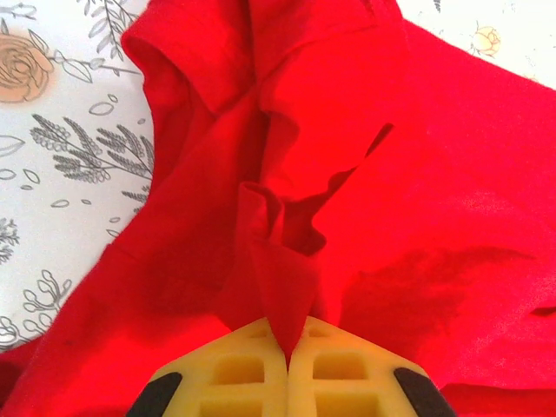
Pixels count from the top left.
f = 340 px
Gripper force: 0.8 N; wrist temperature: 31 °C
<question>The red cloth at x=282, y=287 to point x=477, y=26, how far? [cm] Roughly is fine. Digits only.</question>
<answer>19</answer>
<question>Estimate depth: the red cloth at x=282, y=287. [cm] Roughly is fine. Digits only.</question>
<answer>8</answer>
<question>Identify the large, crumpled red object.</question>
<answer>It is a piece of red fabric, possibly a garment.</answer>
<question>Judging by depth only, is point x=477, y=26 nearer to the viewer than point x=461, y=190?</question>
<answer>No</answer>
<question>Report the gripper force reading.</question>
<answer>0.8 N</answer>
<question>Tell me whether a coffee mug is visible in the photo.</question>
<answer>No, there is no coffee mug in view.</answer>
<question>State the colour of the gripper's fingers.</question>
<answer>The gripper's fingers are yellow with dark grey or black parts.</answer>
<question>If I'm looking through this camera, how far away is point x=38, y=320? [cm] Roughly is fine. Digits only.</question>
<answer>13</answer>
